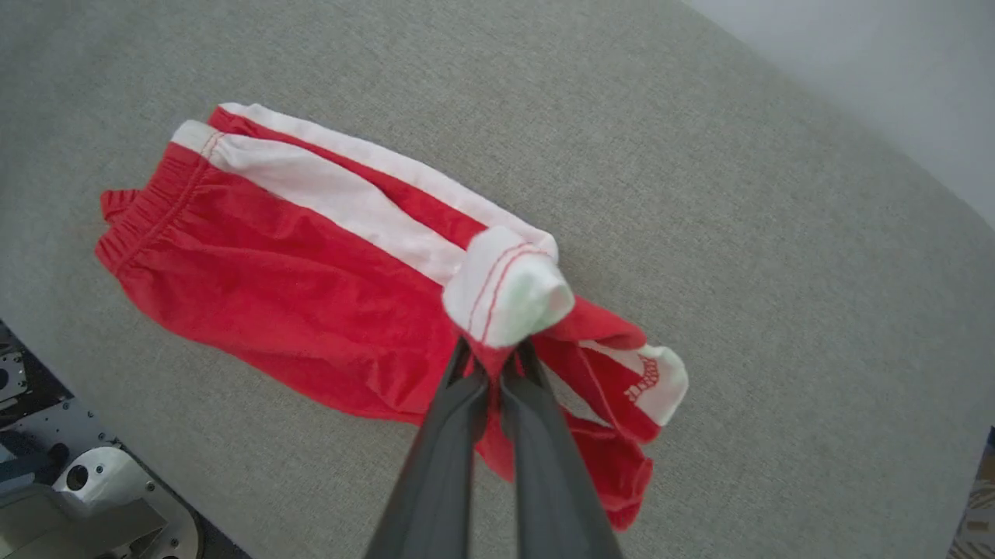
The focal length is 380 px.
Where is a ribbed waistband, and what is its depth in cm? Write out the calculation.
Location: (140, 210)
Edge pixels: (96, 245), (219, 132)
Size in the image = sqrt((219 - 96)**2 + (245 - 132)**2) = 167 px
Physical size ~ 9.0 cm
Depth = focal length * physical size / size in the image = 380 * 9.0 / 167 = 20.5 cm
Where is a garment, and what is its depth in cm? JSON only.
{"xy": [284, 243], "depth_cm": 20.1}
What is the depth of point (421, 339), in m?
0.200
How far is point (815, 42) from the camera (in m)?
0.356
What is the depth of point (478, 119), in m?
0.249
